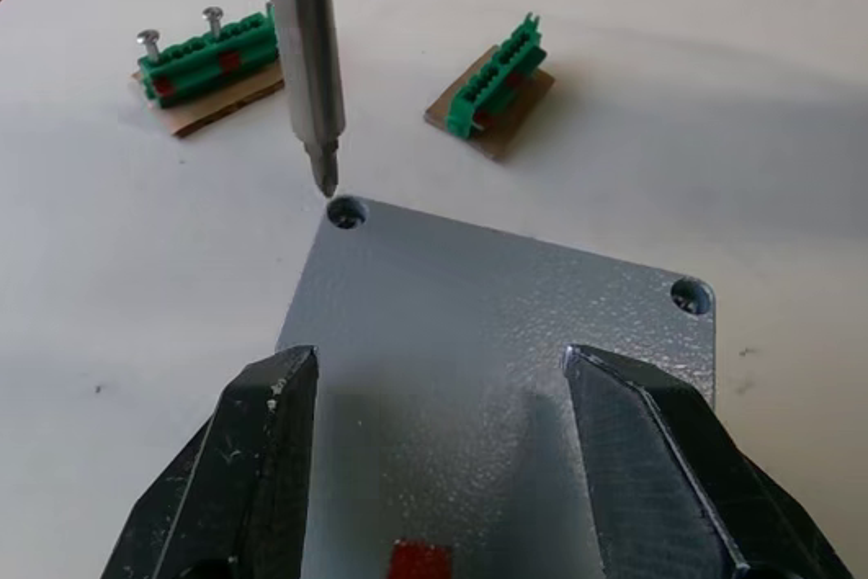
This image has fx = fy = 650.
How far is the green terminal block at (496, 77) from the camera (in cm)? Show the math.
True size ≈ 1.4 cm
Edge pixels: (483, 65), (515, 94)
Apparent size = sqrt((515 - 483)^2 + (94 - 65)^2) = 43 px
Distance = focal length * true size / apparent size = 650 * 1.4 / 43 = 21.2 cm
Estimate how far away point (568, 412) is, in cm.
10.2
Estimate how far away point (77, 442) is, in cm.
15.2
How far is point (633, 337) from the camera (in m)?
0.110
